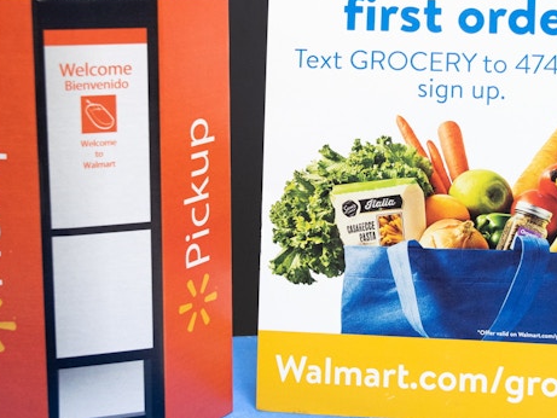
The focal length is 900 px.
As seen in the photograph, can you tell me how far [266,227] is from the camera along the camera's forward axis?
819mm

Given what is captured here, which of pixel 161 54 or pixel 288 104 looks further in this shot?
pixel 288 104

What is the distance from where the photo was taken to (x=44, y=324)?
0.70 metres

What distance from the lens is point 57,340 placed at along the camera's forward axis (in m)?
0.70

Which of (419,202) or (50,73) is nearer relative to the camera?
(50,73)

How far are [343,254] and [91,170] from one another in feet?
0.80

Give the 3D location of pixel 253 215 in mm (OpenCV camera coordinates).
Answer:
(-31, 8, 1115)

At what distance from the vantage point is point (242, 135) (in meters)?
1.09

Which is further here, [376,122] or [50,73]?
[376,122]

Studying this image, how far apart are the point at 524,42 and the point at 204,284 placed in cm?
35

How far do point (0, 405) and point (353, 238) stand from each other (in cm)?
32

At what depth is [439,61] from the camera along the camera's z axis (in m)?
0.80

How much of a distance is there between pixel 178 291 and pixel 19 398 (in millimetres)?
147

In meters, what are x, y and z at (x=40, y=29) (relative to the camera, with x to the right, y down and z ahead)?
(-0.17, -0.13, 0.65)

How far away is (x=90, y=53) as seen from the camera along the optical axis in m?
0.66

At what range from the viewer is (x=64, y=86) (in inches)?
26.2

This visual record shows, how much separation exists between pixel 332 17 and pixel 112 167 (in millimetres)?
252

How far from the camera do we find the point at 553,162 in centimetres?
78

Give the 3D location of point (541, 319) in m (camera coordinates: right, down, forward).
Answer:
(0.23, 0.10, 0.79)

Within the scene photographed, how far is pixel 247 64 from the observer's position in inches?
42.7

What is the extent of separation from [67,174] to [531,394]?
0.44m
